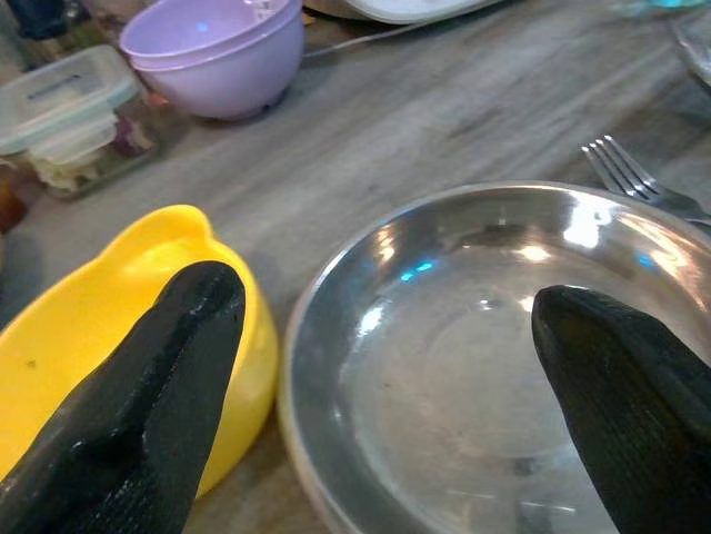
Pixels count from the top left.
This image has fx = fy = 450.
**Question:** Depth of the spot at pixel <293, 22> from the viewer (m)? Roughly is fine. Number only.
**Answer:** 0.33

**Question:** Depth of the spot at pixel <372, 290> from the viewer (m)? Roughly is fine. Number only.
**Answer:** 0.19

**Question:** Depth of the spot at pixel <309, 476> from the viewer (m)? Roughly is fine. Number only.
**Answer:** 0.13

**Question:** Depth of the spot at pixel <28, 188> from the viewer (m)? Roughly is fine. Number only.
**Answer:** 0.35

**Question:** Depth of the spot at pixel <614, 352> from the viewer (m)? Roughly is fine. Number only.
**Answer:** 0.07

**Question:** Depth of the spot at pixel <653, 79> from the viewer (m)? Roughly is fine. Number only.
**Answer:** 0.27

